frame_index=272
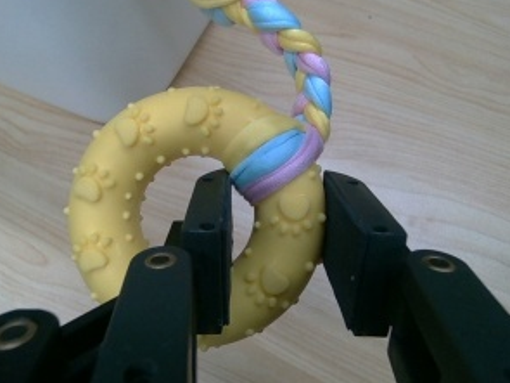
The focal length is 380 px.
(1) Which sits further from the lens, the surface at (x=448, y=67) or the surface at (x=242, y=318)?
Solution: The surface at (x=448, y=67)
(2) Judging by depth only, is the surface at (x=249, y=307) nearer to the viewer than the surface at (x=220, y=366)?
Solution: Yes
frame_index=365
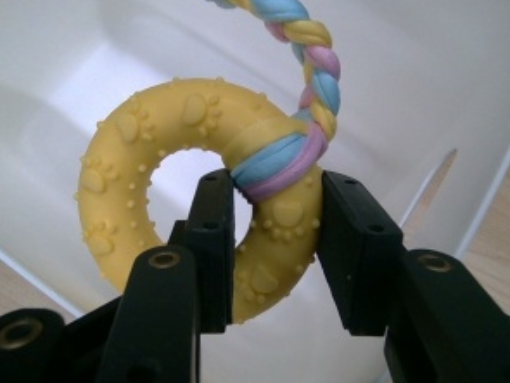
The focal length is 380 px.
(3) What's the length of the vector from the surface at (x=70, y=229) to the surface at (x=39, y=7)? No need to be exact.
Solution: 147 mm
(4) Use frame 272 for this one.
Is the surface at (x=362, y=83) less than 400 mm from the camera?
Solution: Yes
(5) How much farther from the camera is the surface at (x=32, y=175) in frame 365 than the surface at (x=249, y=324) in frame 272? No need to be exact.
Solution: 169 mm
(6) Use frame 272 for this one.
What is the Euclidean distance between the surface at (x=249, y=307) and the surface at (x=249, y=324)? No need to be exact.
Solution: 5 mm
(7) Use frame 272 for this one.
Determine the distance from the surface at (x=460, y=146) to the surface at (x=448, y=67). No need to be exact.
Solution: 66 mm
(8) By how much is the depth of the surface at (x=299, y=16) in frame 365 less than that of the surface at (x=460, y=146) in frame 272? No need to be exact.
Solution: 160 mm
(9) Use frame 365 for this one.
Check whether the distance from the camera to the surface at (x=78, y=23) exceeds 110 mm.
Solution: Yes
